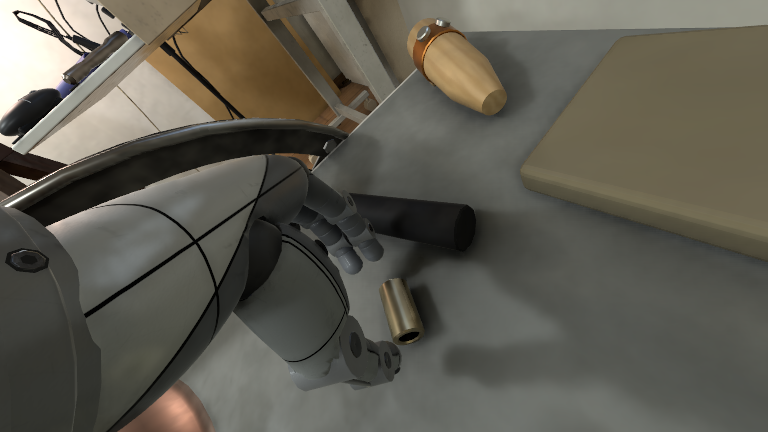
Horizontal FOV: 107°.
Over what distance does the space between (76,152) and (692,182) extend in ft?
6.085

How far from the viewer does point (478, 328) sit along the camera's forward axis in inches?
7.00

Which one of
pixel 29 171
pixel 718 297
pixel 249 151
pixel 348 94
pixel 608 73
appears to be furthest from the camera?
pixel 348 94

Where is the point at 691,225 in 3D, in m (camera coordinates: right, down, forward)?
(0.149, 0.005, 0.139)

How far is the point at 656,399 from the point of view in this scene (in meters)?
0.125

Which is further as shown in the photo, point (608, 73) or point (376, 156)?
point (376, 156)

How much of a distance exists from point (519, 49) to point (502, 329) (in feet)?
0.969

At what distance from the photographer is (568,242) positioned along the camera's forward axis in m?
0.179

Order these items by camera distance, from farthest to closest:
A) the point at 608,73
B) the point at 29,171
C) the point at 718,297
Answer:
the point at 29,171 > the point at 608,73 > the point at 718,297

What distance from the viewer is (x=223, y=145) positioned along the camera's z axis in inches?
11.62

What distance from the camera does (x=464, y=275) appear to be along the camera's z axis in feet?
0.661

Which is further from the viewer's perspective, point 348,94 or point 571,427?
point 348,94

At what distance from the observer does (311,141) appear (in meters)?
0.370

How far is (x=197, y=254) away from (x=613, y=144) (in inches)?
8.48

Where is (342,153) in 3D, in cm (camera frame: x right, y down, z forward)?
(-5.5, -8.4, 38.3)

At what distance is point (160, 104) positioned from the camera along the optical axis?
130.1 centimetres

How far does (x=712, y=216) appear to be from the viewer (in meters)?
0.131

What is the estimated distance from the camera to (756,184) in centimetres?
12.8

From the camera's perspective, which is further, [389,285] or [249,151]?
[249,151]

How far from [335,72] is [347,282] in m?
1.636

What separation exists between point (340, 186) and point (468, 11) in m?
0.522

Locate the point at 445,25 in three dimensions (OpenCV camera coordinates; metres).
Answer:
(0.065, -0.201, 0.303)

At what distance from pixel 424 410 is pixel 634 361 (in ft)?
0.361
